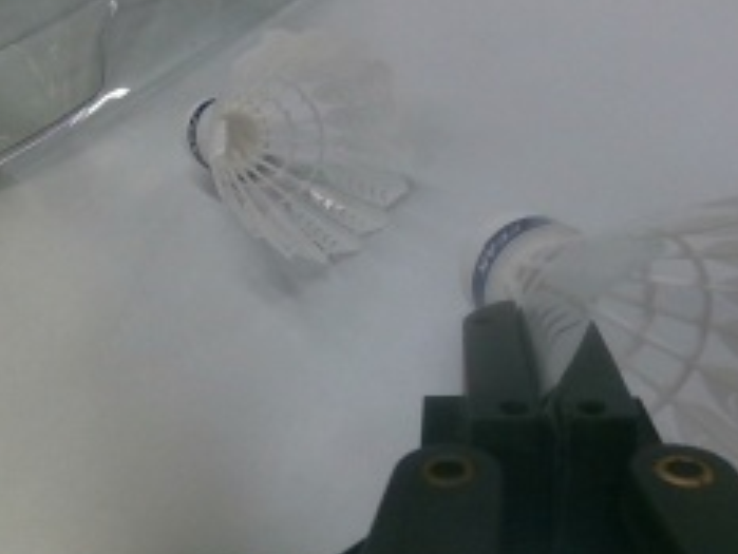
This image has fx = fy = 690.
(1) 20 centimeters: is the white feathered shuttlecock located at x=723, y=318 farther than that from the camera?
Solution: nope
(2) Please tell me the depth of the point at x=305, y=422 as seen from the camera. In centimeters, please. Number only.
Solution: 17.7
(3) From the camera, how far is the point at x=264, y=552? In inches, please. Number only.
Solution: 6.2
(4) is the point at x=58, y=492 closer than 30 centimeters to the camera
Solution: yep
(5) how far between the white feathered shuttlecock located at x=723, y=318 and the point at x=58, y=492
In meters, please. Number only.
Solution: 0.168
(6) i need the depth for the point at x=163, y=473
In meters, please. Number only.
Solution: 0.180
